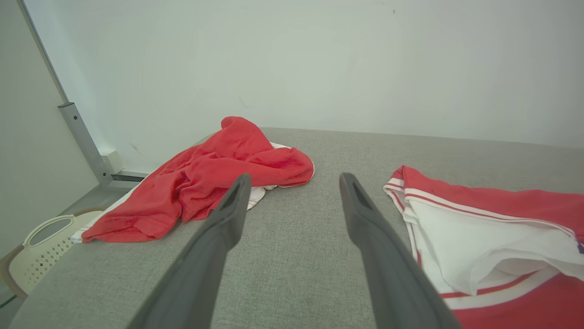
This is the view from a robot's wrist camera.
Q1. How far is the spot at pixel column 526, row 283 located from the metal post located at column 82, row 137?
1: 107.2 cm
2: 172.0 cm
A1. 1

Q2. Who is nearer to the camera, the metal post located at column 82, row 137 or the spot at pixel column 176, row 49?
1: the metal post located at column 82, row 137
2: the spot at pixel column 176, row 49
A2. 2

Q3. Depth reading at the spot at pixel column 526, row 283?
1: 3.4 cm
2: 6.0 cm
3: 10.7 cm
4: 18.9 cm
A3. 4

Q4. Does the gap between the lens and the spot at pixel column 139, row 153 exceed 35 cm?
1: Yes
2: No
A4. 1

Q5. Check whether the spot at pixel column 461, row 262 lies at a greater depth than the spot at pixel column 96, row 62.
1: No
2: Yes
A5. 1

